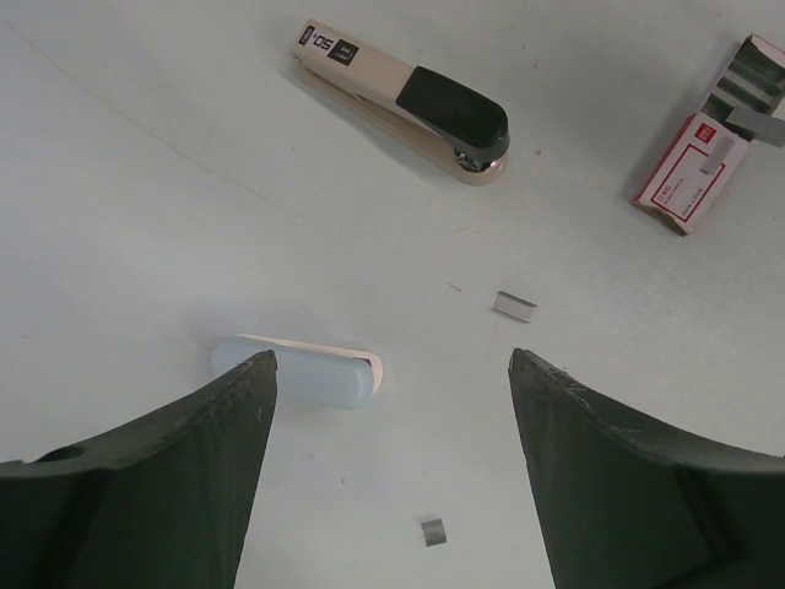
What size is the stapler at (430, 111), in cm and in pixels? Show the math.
Real size ≈ 14.7 cm
Edge pixels: (303, 31), (505, 158)
Size in the image = √((505 − 303)² + (158 − 31)²) = 239 px
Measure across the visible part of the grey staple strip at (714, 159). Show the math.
Real size ≈ 2.6 cm
Edge pixels: (706, 173), (730, 138)
Size in the image = √((730 − 706)² + (173 − 138)²) = 42 px
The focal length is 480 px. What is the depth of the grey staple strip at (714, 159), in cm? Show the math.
Distance from the camera = focal length × real size ÷ size in the image = 480 × 2.6 ÷ 42 = 29.7 cm
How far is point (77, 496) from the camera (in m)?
0.057
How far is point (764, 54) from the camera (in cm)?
29.3
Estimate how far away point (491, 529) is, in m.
0.319
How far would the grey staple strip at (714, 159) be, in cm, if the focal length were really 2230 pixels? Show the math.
Distance from the camera = focal length × real size ÷ size in the image = 2230 × 2.6 ÷ 42 = 138.0 cm
